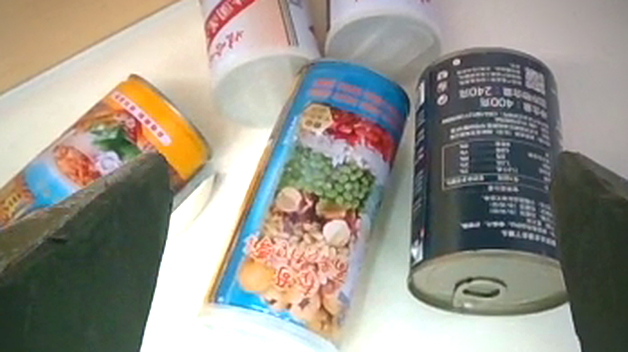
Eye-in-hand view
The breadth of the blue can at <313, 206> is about 6 cm.
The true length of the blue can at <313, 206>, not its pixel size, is 14 cm.
